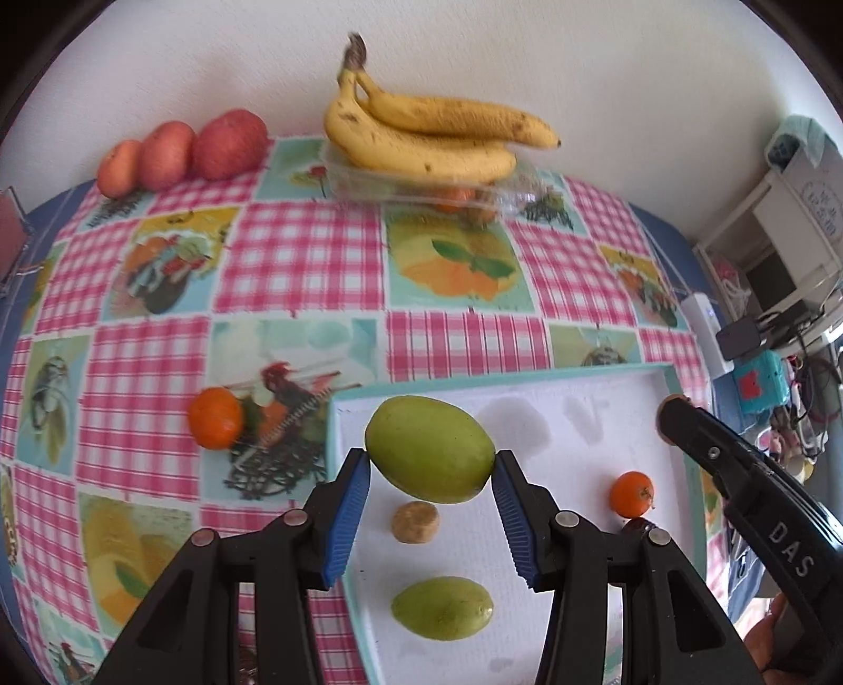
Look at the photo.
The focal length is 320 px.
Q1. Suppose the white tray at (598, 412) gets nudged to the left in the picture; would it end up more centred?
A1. Yes.

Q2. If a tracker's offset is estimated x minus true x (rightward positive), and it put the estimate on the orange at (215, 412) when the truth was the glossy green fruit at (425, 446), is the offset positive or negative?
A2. Negative.

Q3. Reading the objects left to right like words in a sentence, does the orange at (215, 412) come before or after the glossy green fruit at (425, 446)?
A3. Before.

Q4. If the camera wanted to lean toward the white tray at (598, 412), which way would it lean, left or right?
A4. Right.

